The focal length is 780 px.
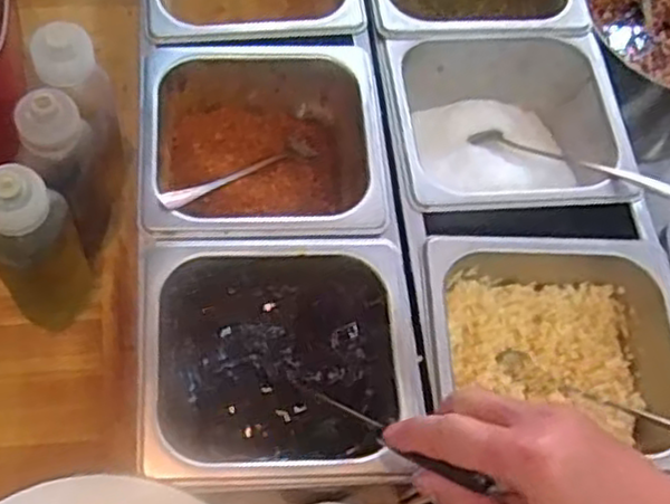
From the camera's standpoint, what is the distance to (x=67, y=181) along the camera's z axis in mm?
518

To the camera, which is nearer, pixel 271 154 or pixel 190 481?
pixel 190 481

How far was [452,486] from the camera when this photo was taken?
1.295 feet

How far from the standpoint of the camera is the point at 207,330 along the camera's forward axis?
1.729 ft

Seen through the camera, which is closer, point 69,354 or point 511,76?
point 69,354

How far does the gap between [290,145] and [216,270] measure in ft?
0.531

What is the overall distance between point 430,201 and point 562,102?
171 mm

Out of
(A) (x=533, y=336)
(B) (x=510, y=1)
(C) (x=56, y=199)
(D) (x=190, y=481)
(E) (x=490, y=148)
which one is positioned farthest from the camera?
(B) (x=510, y=1)

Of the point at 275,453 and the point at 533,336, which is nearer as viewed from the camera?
the point at 275,453

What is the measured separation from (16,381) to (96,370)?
0.204ft

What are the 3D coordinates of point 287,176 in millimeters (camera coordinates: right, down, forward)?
(-38, -60, 620)

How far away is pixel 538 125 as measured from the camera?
68.1cm

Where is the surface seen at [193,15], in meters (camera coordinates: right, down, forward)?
(-0.131, -0.219, 0.714)

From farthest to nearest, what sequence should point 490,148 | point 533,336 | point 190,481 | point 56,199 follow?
point 490,148 > point 533,336 > point 56,199 > point 190,481

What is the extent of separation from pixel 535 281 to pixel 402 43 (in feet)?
0.683

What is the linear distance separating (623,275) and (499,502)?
0.257 metres

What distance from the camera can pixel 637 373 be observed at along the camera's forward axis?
0.573 meters

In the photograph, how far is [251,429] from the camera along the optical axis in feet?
1.701

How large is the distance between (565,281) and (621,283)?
0.037 metres

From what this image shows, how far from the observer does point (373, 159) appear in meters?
0.577

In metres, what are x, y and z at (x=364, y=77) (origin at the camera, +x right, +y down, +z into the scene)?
(0.022, -0.133, 0.602)

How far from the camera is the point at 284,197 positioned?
23.64 inches

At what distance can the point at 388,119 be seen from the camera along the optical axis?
593mm
